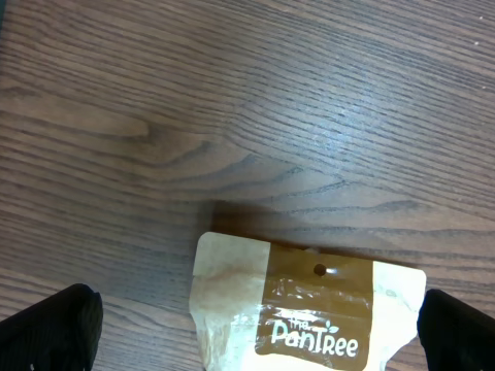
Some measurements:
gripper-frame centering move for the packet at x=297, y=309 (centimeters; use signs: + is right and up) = 2, -8
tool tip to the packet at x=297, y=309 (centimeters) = 11
